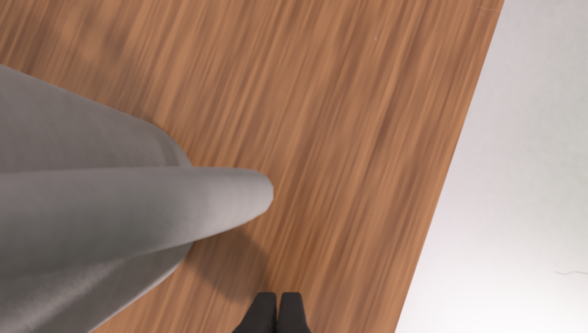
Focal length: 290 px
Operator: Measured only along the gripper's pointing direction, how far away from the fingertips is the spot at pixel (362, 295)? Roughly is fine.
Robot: 1 centimetre.
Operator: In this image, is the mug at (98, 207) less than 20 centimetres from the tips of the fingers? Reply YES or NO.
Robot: YES.
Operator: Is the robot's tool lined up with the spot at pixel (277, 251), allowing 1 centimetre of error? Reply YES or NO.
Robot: NO.
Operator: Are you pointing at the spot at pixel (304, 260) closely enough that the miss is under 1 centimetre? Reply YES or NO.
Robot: NO.
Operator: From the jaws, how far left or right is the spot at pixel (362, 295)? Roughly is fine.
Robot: Right by 3 centimetres.
